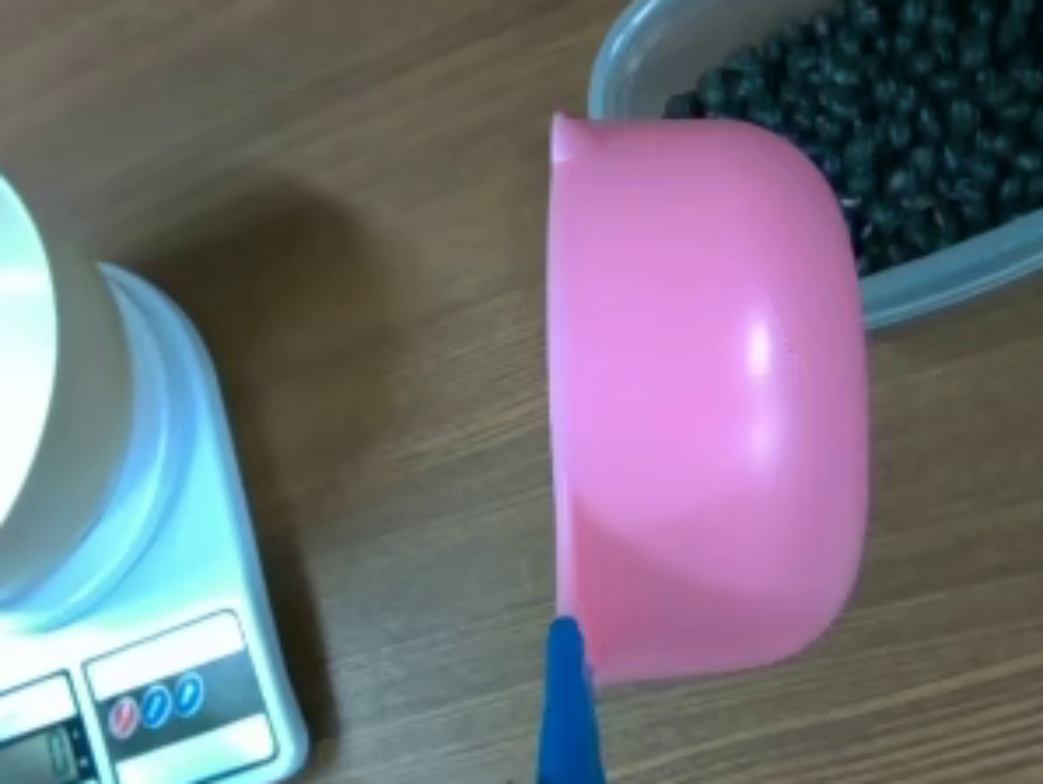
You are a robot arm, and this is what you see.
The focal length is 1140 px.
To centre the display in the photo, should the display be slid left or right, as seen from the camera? Right
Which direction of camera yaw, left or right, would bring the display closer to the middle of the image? Left
